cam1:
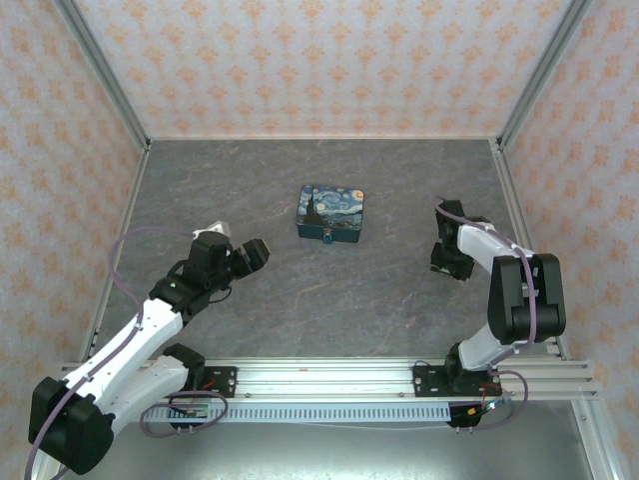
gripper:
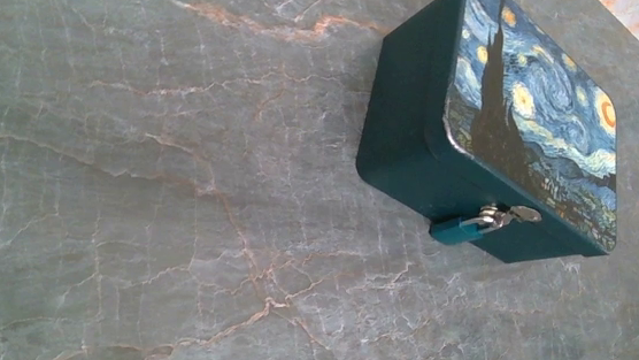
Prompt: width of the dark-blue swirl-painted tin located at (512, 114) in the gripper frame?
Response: 205mm

